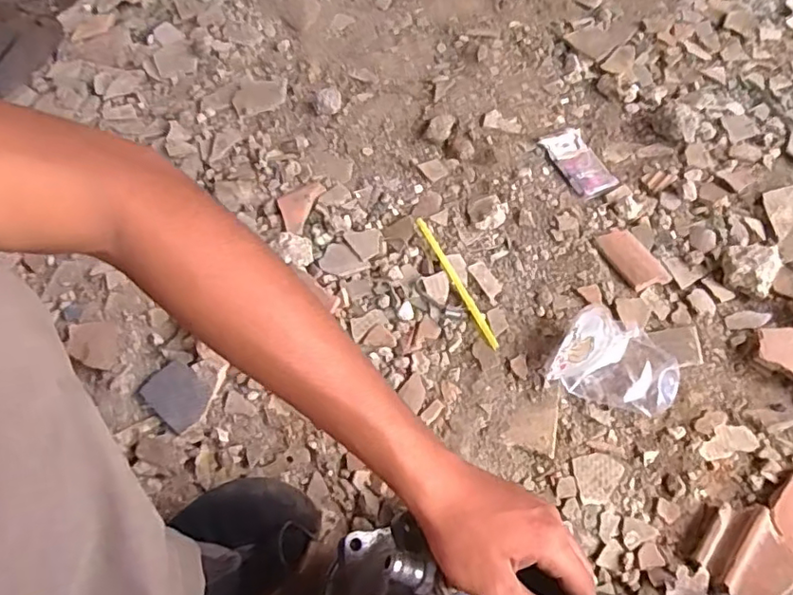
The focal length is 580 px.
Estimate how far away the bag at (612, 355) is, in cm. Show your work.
Edges: (564, 337), (674, 402)
Physical size ~ 13.8 cm
Size in pixels = sqrt((674 - 564)**2 + (402 - 337)**2) = 128 px
Distance = focal length * physical size / size in pixels = 580 * 13.8 / 128 = 62.5 cm
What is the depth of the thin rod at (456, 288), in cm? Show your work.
Edges: (415, 218), (497, 349)
Physical size ~ 18.7 cm
Size in pixels = sqrt((497 - 415)**2 + (349 - 218)**2) = 155 px
Distance = focal length * physical size / size in pixels = 580 * 18.7 / 155 = 70.0 cm
